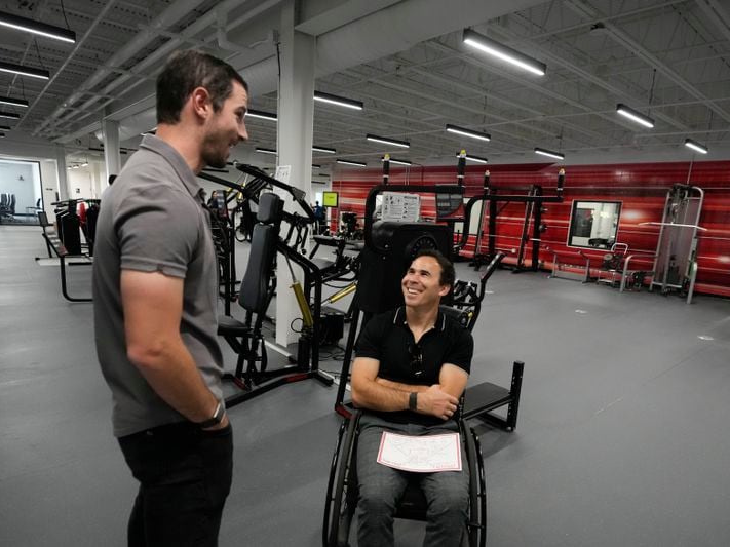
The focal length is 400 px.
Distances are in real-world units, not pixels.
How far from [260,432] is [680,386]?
12.2 ft

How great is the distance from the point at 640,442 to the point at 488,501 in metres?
1.37

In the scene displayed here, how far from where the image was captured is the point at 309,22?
12.1 feet

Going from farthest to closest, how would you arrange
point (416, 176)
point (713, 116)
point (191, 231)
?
point (416, 176)
point (713, 116)
point (191, 231)

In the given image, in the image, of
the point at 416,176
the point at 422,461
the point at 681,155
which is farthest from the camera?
the point at 416,176

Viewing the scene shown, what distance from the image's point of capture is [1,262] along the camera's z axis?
759 centimetres

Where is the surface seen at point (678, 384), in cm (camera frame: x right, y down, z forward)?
(289, 103, 371)

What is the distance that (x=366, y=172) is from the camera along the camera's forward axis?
1797 cm

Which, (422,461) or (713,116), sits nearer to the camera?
(422,461)

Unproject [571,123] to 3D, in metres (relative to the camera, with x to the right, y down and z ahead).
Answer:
(4.59, -3.34, 8.89)

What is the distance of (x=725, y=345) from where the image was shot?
503 centimetres

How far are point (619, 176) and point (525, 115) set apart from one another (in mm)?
3729

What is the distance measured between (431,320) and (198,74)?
55.5 inches

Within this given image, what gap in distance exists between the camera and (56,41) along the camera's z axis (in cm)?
641

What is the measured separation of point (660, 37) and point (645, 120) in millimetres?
1822

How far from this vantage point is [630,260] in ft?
33.3

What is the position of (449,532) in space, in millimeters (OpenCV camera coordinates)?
(287, 884, 1360)

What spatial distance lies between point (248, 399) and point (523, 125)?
9.04m

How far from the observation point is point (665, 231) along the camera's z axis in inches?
354

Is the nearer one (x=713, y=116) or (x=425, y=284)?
(x=425, y=284)

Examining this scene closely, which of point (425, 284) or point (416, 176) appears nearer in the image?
point (425, 284)

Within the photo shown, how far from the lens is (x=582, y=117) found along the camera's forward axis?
349 inches

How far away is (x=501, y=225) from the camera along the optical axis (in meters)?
12.8
